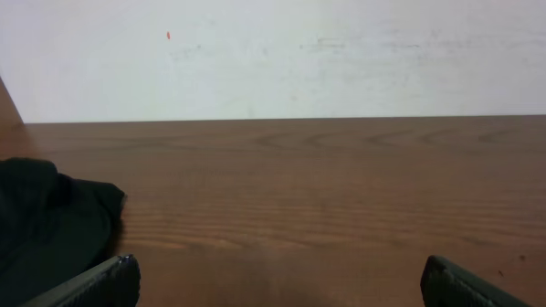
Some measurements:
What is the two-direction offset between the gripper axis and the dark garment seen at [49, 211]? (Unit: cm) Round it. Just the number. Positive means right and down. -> (-24, 11)
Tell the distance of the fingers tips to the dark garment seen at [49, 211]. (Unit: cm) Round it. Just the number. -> 32
